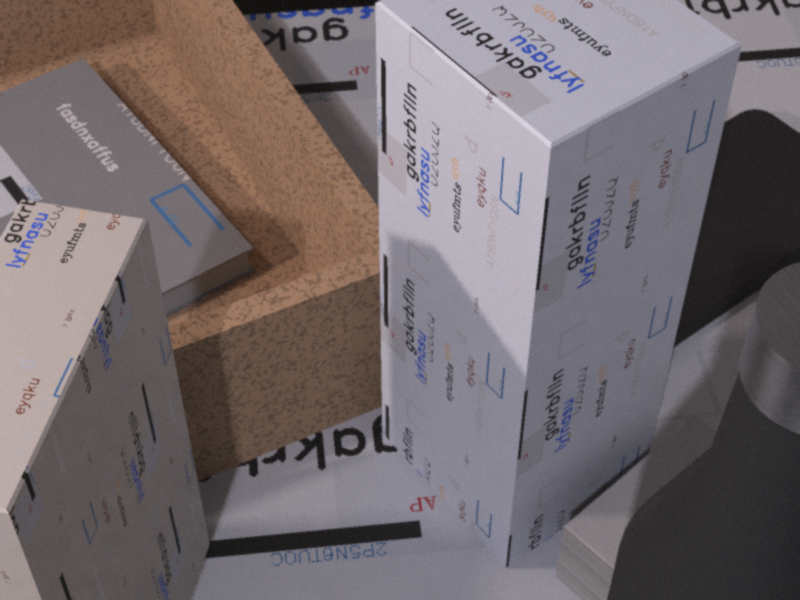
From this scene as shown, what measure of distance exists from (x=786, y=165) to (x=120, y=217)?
0.340 meters

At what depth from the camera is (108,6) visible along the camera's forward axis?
0.660m

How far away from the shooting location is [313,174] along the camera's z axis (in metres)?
0.523

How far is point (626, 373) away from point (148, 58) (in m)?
0.320

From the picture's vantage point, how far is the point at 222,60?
1.926ft

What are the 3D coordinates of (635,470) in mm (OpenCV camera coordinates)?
(79, 57, 477)

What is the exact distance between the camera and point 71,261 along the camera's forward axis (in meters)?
0.363

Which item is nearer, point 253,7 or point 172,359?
point 172,359

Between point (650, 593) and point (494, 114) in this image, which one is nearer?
point (650, 593)

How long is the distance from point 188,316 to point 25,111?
134 millimetres

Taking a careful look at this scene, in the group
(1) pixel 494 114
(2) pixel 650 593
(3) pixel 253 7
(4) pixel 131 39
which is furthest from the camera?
(3) pixel 253 7

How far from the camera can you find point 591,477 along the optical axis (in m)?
0.486

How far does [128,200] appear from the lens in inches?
23.00

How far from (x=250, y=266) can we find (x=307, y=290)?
0.357 feet

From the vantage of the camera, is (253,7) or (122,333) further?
(253,7)

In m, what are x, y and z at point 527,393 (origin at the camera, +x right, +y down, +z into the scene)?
(0.037, 0.027, 0.416)

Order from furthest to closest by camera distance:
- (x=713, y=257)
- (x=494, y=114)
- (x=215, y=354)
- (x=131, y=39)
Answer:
(x=131, y=39) → (x=713, y=257) → (x=215, y=354) → (x=494, y=114)

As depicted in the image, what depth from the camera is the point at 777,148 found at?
24.34 inches

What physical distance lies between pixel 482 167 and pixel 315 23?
33.8 cm

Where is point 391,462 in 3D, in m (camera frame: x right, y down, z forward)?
(-0.003, 0.060, 0.519)

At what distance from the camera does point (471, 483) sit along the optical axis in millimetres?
479

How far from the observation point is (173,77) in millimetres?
658

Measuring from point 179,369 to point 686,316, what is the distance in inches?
8.10
